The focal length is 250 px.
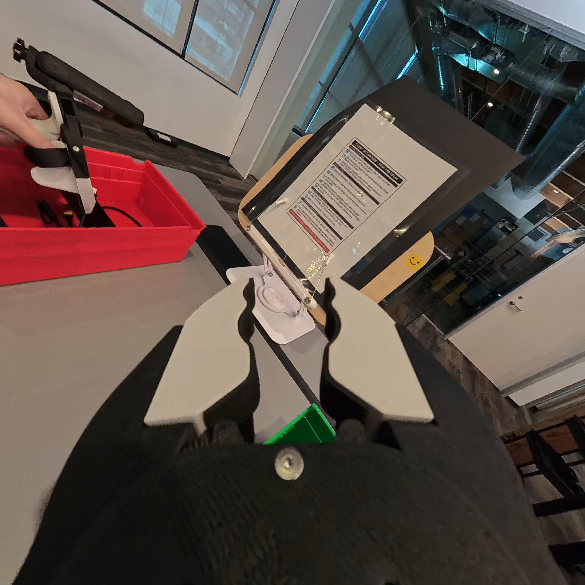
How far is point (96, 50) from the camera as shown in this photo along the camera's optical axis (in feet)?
6.515

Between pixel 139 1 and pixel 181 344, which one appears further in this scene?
pixel 139 1

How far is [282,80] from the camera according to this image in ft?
9.263

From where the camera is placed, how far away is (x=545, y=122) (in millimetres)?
3732

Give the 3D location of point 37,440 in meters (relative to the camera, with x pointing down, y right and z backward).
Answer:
(0.146, -0.251, -0.242)

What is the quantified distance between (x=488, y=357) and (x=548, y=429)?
1.742m

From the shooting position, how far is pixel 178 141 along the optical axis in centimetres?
293.1

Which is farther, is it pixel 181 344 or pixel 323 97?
pixel 323 97

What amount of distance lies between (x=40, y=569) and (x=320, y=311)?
1.331ft

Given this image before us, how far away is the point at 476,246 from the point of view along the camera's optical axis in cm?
459.4

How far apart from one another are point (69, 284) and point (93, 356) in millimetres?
127

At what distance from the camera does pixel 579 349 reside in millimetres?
2845

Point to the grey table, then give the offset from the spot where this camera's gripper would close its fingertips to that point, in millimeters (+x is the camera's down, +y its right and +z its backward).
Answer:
(79,332), offset (60, -280, -179)

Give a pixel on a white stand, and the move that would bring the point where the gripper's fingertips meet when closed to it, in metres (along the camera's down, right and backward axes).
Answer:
(290, 317), offset (0.067, -0.004, -0.454)

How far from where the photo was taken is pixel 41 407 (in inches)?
10.20

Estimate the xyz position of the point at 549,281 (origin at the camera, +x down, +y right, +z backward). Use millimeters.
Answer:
(-130, 3013, -2877)

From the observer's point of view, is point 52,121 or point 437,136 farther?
point 437,136

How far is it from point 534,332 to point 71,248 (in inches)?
169.05

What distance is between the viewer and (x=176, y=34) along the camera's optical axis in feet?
7.394

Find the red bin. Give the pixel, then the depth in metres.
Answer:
[95, 250], 0.352 metres
